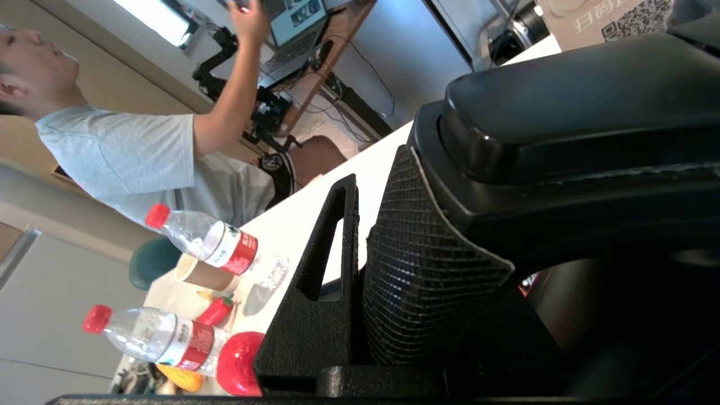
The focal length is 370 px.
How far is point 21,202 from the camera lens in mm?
1679

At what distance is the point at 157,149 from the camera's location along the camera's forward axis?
83.4cm

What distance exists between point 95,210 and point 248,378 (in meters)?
1.951

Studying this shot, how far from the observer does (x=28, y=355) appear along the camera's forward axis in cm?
146.1

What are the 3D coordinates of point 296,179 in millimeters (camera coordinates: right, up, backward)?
(-227, 99, -1309)

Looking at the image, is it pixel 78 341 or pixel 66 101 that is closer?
pixel 66 101

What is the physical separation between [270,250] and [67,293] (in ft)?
5.349

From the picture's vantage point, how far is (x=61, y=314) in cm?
159.2

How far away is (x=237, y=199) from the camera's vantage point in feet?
3.647

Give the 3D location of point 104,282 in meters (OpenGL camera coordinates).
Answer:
(-1.248, -0.367, -1.771)

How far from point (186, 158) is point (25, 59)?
39.5 cm

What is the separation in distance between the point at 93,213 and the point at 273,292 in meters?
1.825

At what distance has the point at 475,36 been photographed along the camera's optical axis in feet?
5.358

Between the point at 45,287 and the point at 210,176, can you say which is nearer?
the point at 210,176

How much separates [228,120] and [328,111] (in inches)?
28.99

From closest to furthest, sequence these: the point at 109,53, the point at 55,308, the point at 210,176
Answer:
the point at 210,176 → the point at 55,308 → the point at 109,53

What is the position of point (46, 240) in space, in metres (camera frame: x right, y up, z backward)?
(-1.453, -0.154, -1.675)

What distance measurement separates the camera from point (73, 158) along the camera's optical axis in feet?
2.676

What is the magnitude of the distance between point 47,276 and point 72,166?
3.791 ft

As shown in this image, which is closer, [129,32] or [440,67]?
[440,67]

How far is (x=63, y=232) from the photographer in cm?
175.0

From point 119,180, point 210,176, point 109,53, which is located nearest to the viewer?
point 119,180

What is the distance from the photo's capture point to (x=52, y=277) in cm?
162.8
